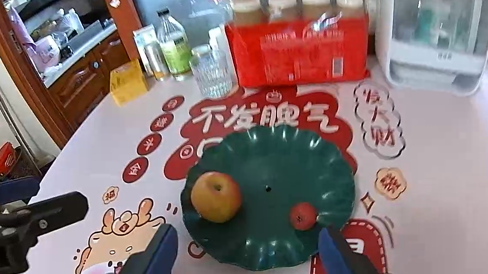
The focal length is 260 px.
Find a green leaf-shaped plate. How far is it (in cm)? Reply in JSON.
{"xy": [281, 167], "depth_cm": 38.6}
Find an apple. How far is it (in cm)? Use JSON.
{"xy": [215, 194], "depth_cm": 31.7}
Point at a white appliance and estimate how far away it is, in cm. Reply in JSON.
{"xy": [438, 3], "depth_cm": 32.5}
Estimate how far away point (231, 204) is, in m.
0.32
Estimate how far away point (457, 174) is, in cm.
31.7
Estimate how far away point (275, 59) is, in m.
0.49
